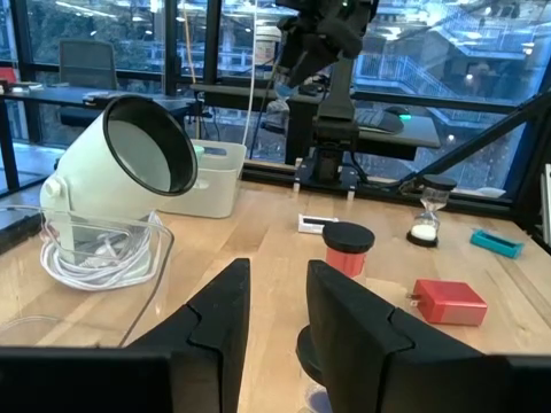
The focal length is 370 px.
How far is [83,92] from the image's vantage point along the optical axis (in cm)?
227.5

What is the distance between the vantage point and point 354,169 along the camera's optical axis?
0.835 metres

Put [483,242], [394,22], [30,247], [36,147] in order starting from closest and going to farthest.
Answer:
[30,247]
[483,242]
[394,22]
[36,147]

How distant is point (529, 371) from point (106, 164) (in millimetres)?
331

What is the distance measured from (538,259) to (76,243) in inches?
24.91

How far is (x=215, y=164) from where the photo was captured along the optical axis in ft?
2.321

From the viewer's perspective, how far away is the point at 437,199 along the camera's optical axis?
60.0 cm

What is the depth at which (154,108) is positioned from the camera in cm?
38.1

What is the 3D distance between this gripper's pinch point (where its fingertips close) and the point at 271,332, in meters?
0.263

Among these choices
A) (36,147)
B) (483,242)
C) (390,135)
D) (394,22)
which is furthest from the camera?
(36,147)

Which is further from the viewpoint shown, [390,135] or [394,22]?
[394,22]

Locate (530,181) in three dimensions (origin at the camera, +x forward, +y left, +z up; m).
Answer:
(0.699, -0.451, 0.044)

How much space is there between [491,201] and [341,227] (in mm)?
548

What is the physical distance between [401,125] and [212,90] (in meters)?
0.624

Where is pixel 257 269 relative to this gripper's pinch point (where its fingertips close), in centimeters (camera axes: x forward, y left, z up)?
(34.6, 2.3, -5.7)

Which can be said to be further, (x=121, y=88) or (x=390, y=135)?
(x=121, y=88)

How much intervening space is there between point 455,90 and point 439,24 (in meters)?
0.469

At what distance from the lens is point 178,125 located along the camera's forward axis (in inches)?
15.59

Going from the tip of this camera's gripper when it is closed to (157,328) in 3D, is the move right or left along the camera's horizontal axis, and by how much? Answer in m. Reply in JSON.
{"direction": "left", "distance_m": 0.021}

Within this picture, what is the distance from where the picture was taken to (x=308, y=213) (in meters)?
0.649

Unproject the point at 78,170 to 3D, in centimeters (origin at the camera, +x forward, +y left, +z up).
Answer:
(33.5, 18.6, 3.4)

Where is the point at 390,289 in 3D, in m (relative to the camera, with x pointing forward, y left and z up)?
(0.451, -0.135, -0.098)

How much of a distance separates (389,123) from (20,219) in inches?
43.52

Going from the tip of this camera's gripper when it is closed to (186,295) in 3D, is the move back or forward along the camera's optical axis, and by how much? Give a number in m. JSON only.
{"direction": "forward", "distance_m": 0.280}

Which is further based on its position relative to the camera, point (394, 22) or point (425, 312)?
point (394, 22)

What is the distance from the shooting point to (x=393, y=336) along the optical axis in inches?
2.53

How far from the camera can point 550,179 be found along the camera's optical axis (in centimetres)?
67.0
